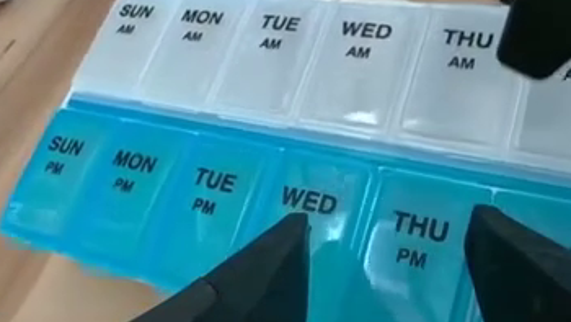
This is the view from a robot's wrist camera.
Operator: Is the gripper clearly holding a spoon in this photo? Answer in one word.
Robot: No
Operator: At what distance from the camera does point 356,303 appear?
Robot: Roughly 114 millimetres from the viewpoint.
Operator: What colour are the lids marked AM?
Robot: Translucent white
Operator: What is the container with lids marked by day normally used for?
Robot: It is used to sort medication by day and time so that doses aren't missed.
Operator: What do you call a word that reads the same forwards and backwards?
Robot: A palindrome
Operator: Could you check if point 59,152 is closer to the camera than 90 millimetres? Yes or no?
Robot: no
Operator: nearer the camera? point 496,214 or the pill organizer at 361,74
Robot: Pretty sure it's point 496,214.
